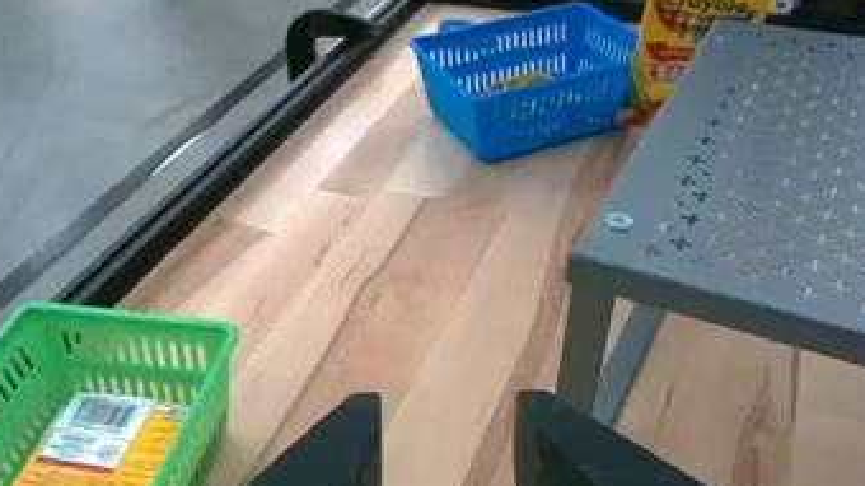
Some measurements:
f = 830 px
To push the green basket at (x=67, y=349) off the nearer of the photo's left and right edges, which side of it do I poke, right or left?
Right

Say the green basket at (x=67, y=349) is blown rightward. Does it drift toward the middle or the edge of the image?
The middle

